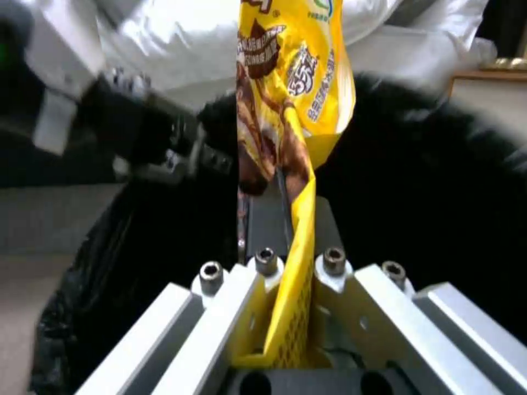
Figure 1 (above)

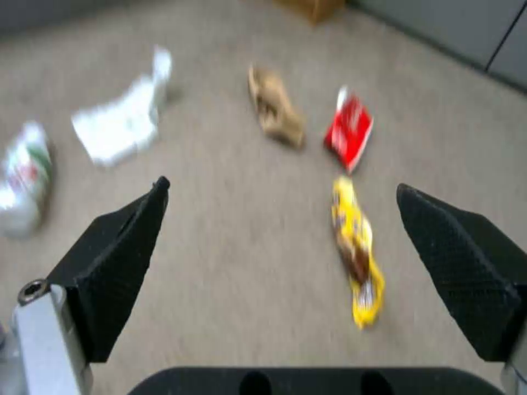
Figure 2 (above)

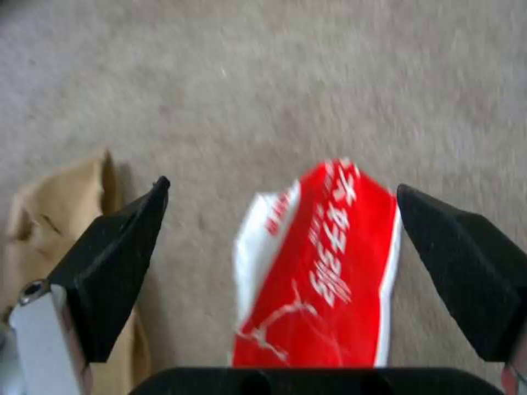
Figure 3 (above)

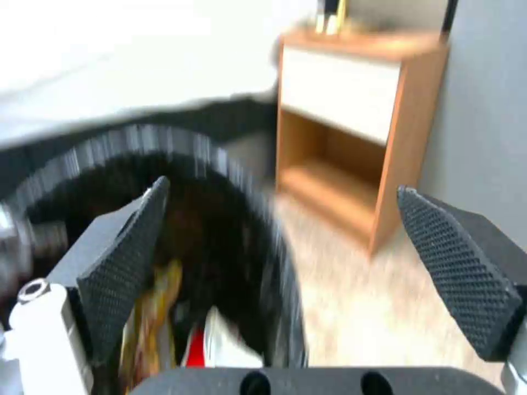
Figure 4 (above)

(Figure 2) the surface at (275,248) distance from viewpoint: 38.6 centimetres
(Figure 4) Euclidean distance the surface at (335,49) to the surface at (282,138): 30.6 centimetres
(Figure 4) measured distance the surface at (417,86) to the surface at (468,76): 22.2 centimetres
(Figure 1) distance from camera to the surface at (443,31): 84.5 centimetres
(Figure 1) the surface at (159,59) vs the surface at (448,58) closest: the surface at (159,59)
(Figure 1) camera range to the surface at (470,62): 85.2 centimetres
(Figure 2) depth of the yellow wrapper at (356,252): 38.2 centimetres
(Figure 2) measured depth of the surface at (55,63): 53.0 centimetres
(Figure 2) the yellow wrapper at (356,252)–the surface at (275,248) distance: 11.6 centimetres
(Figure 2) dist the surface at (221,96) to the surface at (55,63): 33.2 centimetres
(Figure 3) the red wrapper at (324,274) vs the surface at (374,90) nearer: the red wrapper at (324,274)
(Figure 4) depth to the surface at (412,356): 54.9 centimetres
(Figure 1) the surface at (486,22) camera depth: 94.4 centimetres
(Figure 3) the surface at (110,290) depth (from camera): 7.9 centimetres
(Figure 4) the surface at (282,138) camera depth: 93.1 centimetres
